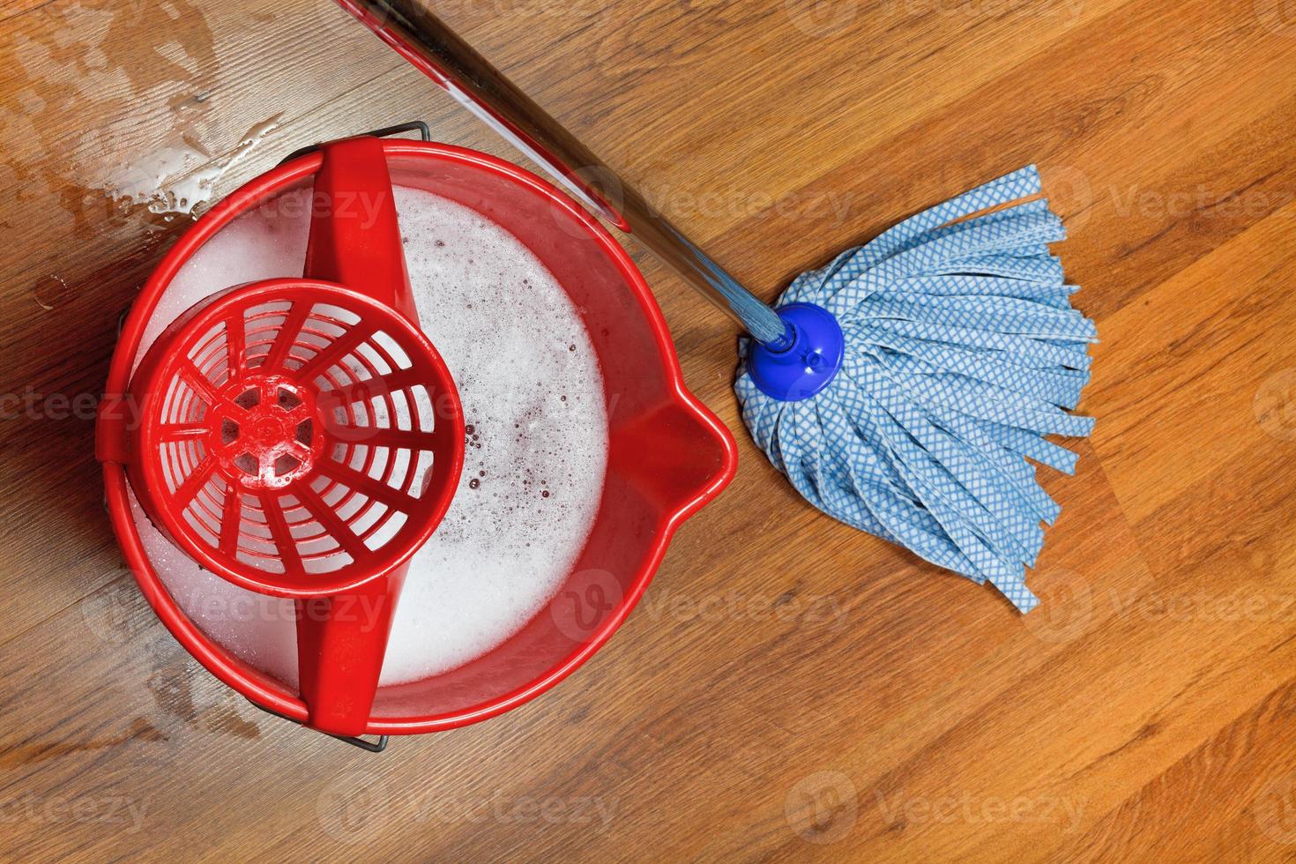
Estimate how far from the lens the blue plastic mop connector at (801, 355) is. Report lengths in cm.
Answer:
83.5 centimeters.
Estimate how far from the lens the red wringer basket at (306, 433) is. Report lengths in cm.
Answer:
74.8 centimeters.
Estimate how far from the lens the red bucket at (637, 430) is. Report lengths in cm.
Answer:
77.0 centimeters.
